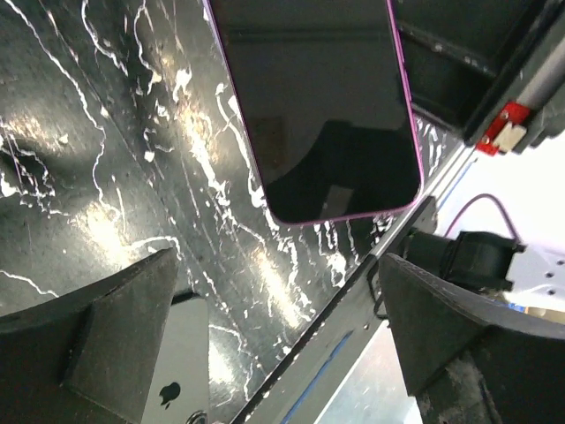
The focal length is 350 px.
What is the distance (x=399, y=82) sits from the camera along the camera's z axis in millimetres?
128

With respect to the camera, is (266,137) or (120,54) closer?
(266,137)

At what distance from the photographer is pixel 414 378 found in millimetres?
110

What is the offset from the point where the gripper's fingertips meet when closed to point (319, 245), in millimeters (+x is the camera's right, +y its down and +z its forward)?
(40, 13, 222)

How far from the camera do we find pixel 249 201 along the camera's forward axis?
0.949 feet

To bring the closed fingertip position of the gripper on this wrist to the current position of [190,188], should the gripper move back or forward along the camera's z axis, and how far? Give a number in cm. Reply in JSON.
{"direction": "forward", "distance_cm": 9.8}

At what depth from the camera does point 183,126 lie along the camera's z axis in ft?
0.77

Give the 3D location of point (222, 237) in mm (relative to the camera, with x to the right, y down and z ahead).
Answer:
(-49, 18, 277)

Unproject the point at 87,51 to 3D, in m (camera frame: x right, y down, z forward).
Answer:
(-0.107, -0.089, 0.185)

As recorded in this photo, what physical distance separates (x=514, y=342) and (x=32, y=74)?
22.1 centimetres

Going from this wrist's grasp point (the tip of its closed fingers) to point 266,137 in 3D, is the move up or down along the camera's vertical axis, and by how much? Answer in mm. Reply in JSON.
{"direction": "up", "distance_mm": 51}

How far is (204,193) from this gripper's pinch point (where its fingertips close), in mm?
127

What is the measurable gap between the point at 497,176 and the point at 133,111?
71.4cm

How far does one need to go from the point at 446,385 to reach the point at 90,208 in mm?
200

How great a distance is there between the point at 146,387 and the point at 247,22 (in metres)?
0.14

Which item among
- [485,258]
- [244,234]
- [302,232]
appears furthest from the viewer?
[485,258]

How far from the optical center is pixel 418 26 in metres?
0.13

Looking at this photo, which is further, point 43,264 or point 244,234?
point 244,234

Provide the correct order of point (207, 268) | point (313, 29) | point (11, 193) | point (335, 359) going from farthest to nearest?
point (335, 359) > point (207, 268) > point (11, 193) > point (313, 29)

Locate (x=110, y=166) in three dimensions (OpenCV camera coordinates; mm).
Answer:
(-104, -29, 206)

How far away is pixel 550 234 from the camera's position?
0.67 m

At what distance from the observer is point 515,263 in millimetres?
393

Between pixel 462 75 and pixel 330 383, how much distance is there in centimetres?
41.5

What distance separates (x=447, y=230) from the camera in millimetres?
640

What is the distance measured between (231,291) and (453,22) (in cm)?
24.4

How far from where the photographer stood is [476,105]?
0.410 ft

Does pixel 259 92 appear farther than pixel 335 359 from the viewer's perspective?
No
